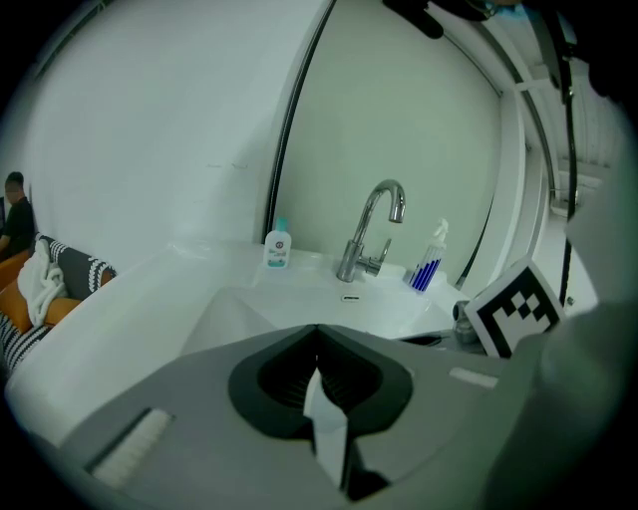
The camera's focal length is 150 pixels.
How do pixel [222, 236] and pixel [438, 181] compare, which is closer to the camera? Answer: Pixel [222, 236]
Is it more than 110 cm from the camera to pixel [413, 160]? True or false? Answer: False
Can you tell how far pixel [357, 266] is from the camera? Roughly is fine. Answer: 38 cm
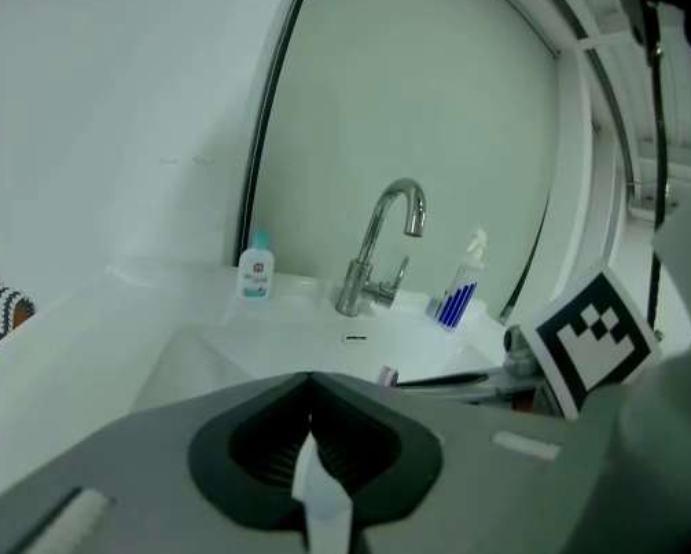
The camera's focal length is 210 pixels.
How do pixel [477, 146] and pixel [312, 98] compare, which is closer to the camera? Answer: Pixel [312, 98]
Is it more than 40 cm from the camera to pixel [375, 99]? True or false? Answer: True
Can you tell how far pixel [193, 316] is from the camera? Roughly is fine. Answer: 27 cm
